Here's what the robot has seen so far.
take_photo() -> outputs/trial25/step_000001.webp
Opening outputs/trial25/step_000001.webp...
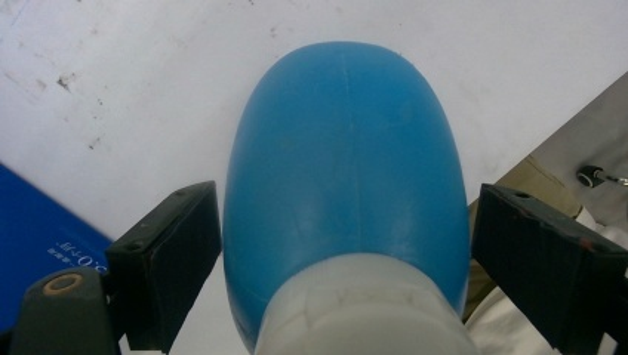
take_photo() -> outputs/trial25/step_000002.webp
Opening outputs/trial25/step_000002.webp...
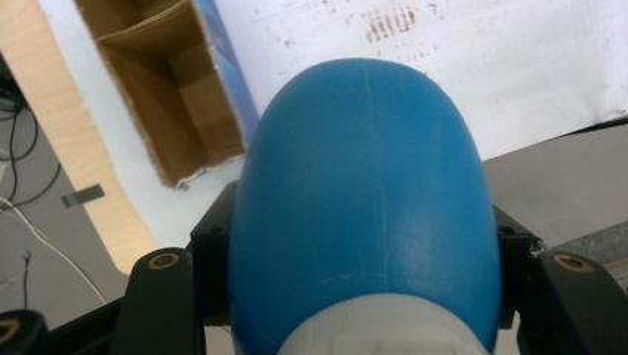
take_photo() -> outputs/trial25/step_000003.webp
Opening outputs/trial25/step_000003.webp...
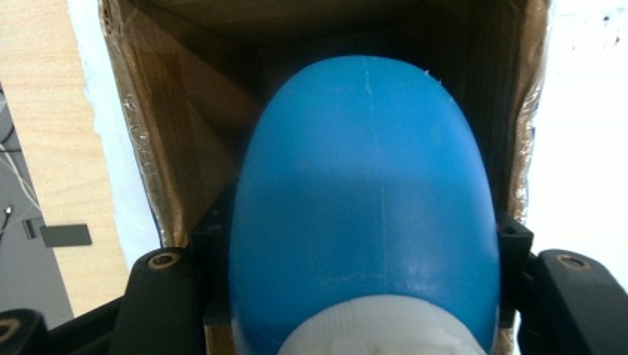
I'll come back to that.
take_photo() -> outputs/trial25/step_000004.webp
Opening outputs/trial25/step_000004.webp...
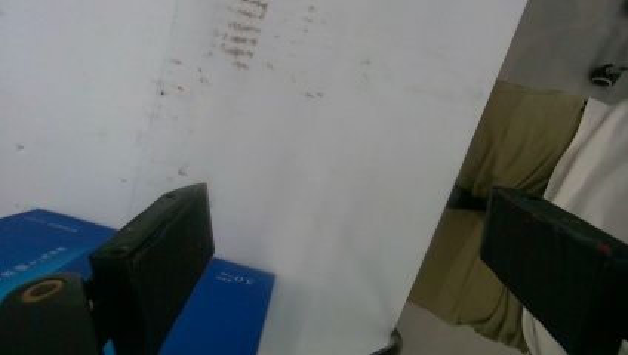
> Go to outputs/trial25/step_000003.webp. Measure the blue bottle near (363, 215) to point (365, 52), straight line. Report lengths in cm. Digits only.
18.9
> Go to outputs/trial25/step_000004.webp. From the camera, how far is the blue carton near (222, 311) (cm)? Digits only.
24.8
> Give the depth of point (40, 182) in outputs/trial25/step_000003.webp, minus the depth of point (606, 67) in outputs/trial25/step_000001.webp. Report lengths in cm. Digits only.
7.9
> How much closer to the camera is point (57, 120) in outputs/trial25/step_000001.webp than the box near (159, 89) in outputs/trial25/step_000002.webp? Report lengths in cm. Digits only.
18.2
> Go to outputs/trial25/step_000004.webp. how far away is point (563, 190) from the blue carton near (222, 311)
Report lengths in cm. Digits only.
40.5
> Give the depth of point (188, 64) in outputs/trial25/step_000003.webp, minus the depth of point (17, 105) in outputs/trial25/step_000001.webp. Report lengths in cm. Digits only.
-9.1
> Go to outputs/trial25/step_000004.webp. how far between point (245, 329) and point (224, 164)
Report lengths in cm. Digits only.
15.0
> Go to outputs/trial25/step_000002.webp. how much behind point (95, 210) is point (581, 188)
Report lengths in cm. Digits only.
71.9
